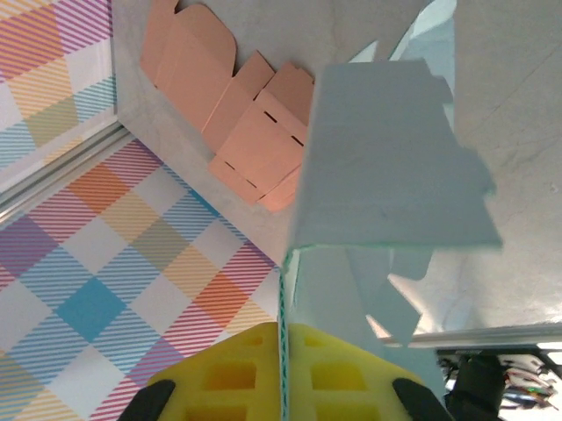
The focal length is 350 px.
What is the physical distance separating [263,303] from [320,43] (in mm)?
568

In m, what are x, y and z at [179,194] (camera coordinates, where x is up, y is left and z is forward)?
(0.040, 0.221, 0.784)

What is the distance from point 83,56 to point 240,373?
61.9cm

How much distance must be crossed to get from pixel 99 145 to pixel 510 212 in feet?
2.431

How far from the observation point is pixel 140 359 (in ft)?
2.095

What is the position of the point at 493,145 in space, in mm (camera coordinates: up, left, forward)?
(60, -195, 308)

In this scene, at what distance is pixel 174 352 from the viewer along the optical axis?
66.4 centimetres

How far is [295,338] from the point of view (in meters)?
0.081

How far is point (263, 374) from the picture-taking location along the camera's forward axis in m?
0.066

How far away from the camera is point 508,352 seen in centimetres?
48.0

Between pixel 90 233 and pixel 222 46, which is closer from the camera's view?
pixel 222 46

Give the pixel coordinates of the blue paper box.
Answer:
(395, 167)

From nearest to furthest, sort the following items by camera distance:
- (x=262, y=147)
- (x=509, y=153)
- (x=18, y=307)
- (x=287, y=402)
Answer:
(x=287, y=402) → (x=509, y=153) → (x=262, y=147) → (x=18, y=307)

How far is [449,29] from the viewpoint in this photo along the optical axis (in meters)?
0.269

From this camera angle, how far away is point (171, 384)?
6.2 centimetres

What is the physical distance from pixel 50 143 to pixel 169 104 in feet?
0.818

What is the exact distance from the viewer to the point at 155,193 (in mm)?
763

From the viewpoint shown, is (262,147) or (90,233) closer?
(262,147)
